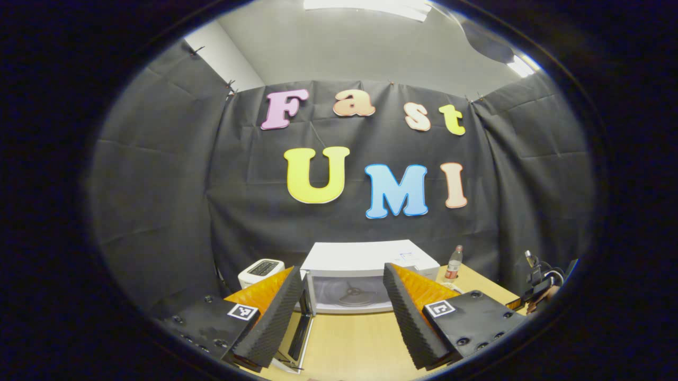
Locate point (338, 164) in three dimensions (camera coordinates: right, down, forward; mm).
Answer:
(-7, -173, 869)

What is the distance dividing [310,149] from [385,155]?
0.411 metres

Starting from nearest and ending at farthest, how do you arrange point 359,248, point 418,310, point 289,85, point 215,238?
point 418,310, point 359,248, point 215,238, point 289,85

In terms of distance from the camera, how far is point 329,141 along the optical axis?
889 millimetres

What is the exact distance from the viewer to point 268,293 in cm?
9.0

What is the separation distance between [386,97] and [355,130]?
381 mm

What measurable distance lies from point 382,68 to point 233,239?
104.09 inches

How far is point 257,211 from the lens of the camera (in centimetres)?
80.6

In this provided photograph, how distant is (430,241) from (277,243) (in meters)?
0.841

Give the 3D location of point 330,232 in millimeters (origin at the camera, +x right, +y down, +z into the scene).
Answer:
(-44, 220, 833)

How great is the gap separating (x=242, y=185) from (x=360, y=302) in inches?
33.47

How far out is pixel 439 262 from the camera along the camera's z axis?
0.831m

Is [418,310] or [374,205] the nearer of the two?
[418,310]

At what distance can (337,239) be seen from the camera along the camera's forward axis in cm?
83.4

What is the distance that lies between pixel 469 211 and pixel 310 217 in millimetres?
955

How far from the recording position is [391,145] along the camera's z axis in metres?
0.885

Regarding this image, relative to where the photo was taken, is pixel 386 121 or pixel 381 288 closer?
pixel 381 288

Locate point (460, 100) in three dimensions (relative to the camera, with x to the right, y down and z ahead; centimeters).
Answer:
(98.1, -86.8, 90.4)

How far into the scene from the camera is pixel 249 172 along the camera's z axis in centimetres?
83.5

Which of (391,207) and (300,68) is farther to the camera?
(300,68)

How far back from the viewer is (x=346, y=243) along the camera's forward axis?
69.6 cm

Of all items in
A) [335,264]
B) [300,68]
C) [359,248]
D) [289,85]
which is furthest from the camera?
[300,68]

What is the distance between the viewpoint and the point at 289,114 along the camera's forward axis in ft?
2.941
